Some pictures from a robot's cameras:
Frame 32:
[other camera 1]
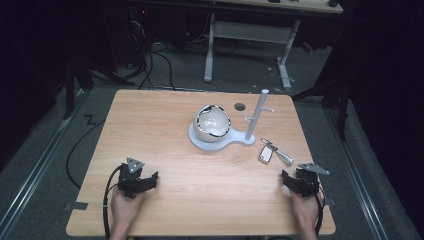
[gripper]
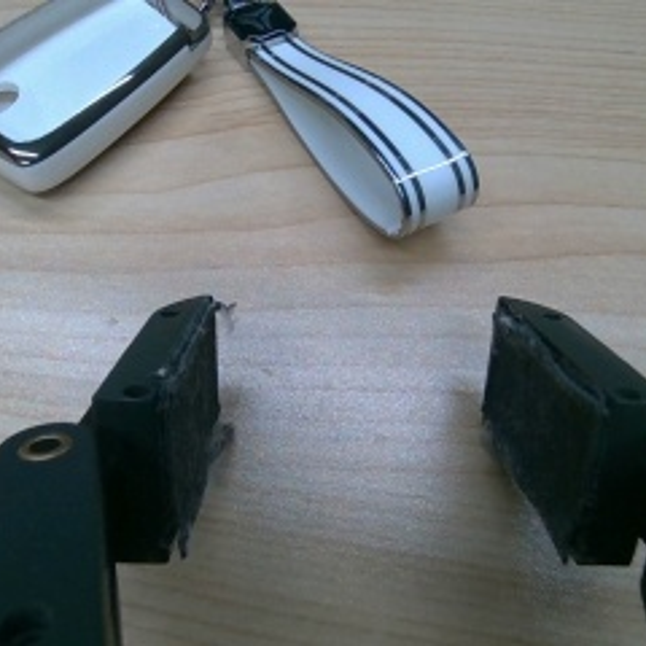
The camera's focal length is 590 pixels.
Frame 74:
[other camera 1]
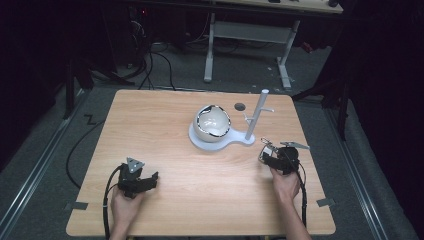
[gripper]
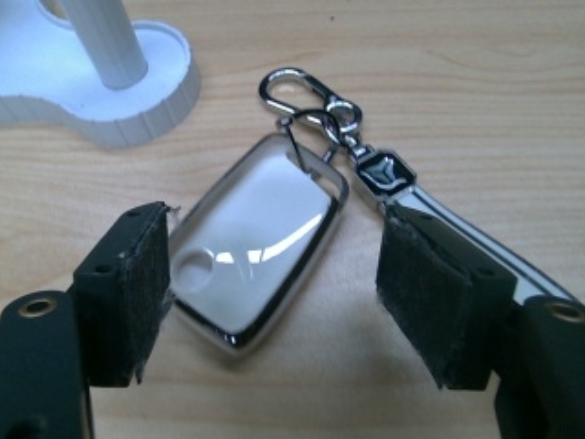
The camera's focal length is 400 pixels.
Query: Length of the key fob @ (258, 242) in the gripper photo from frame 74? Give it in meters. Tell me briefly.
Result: Maybe 0.066m.
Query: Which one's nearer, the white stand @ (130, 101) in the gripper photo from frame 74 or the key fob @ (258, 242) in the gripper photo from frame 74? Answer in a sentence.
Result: That would be the key fob.
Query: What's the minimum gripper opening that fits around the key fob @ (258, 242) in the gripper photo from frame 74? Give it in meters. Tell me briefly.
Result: Around 0.042m, I'd say.
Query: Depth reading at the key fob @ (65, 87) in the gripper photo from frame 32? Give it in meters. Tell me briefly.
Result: Roughly 0.132m.
